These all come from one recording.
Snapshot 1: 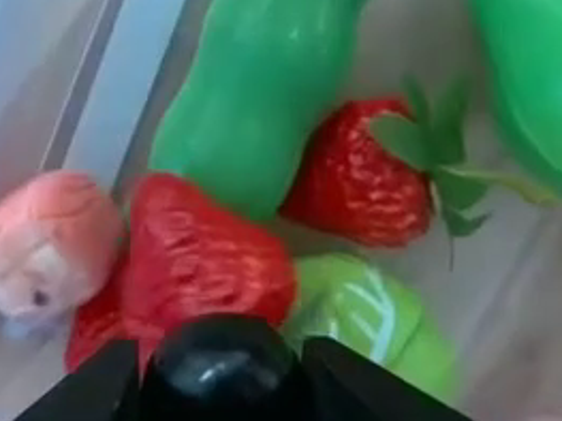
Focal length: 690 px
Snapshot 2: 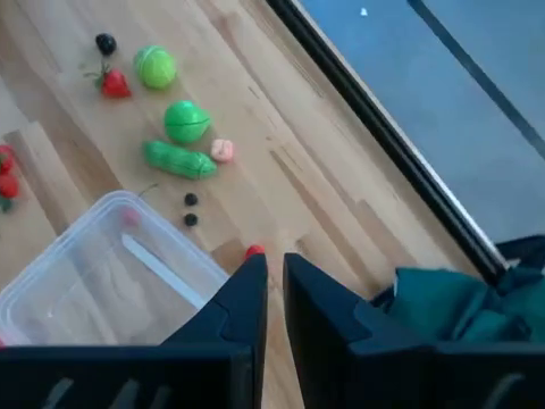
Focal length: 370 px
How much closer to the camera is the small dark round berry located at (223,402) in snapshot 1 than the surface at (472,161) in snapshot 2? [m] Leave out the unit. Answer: 1.646
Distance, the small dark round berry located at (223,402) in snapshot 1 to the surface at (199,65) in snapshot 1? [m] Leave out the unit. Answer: 0.068
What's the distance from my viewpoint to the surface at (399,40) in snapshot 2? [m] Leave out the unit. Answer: 1.826
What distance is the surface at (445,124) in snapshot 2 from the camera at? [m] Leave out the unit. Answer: 1.759
